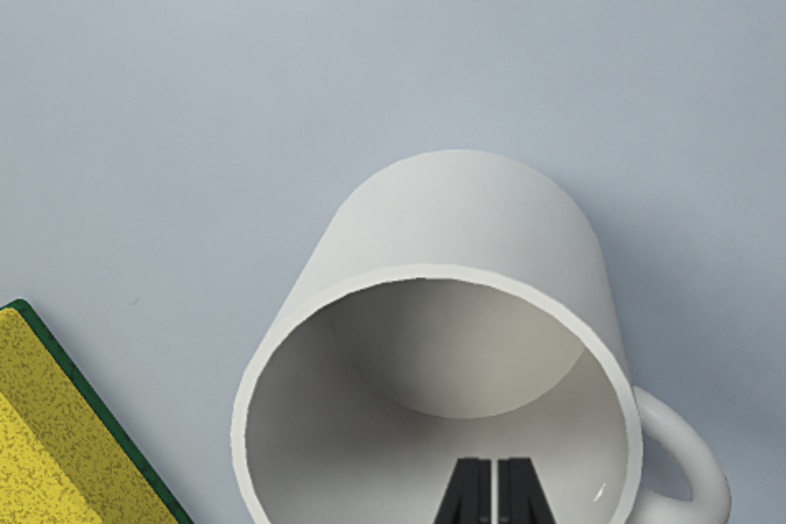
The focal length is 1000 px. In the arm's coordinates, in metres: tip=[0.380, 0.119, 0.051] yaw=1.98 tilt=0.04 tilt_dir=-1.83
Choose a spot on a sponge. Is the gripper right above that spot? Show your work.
Sponge: at (50, 468)
Spot straight below the gripper: (506, 221)
Offset right in the image ~ -0.130 m
Offset up in the image ~ -0.063 m
Image right, in the arm's axes = (cos(yaw), sin(yaw)) = (cos(1.98), sin(1.98)) = (-0.398, 0.917)
Image up, in the arm's axes = (-sin(yaw), cos(yaw)) = (-0.917, -0.398)
Move = offset right * image right + offset up * image up = -0.130 * (-0.398, 0.917) + (-0.063) * (-0.917, -0.398) = (0.110, -0.094) m
Goal = tip + move = (0.380, 0.119) + (0.110, -0.094) = (0.490, 0.025) m
Distance to move = sqrt(0.110**2 + (-0.094)**2) = 0.145 m
Lined up (within 0.02 m)? 0.145 >= 0.02, so no
